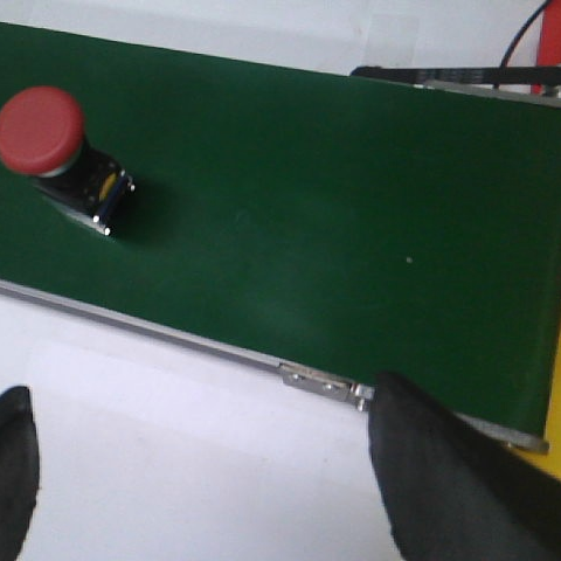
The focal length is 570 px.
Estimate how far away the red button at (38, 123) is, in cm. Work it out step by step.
Actual size ~ 3.7 cm
Edge pixels: (38, 87), (38, 174)
Size in the image = 174 - 87 = 87 px
Distance from the camera = focal length * actual size / size in the image = 570 * 3.7 / 87 = 24.2 cm
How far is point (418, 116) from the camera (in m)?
0.29
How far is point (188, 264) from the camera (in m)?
0.28
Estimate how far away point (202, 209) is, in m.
0.29
